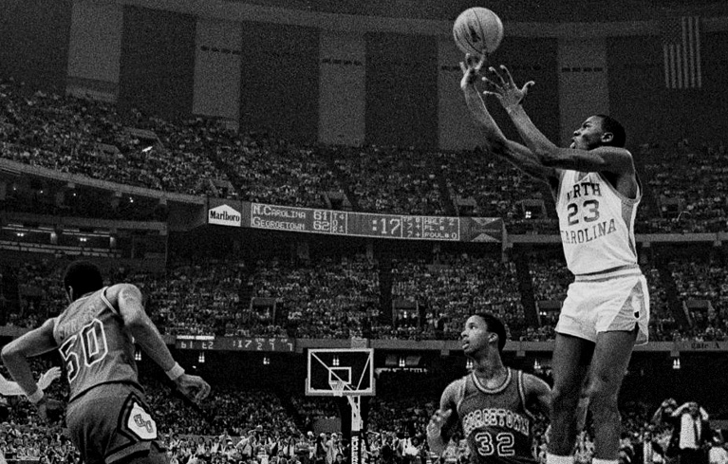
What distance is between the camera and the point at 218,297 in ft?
145

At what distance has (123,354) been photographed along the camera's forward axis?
5440 mm

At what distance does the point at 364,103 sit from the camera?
51.9m

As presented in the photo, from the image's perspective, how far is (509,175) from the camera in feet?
166

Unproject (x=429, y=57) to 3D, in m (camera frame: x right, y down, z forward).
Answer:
(3.37, -9.19, 52.59)

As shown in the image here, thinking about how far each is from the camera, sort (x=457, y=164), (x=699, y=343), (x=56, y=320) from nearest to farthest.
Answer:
(x=56, y=320) → (x=699, y=343) → (x=457, y=164)

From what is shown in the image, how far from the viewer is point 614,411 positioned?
569 cm

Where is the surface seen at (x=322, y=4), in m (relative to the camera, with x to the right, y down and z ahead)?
(-2.18, -11.63, 50.58)

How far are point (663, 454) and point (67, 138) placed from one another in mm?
29011

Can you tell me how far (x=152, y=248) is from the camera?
1825 inches

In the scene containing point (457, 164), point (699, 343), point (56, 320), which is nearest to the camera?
point (56, 320)

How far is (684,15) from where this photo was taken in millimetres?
51382

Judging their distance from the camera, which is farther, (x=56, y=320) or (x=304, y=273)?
(x=304, y=273)

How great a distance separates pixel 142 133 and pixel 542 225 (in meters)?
19.1

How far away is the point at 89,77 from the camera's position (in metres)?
47.7

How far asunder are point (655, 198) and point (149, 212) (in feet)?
78.7

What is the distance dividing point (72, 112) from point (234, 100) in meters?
8.94

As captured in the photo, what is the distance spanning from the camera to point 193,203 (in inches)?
1707

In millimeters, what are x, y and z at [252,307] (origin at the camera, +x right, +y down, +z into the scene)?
(-5074, 3400, 44516)

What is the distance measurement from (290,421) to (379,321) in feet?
19.7

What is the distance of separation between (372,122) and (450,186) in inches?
220
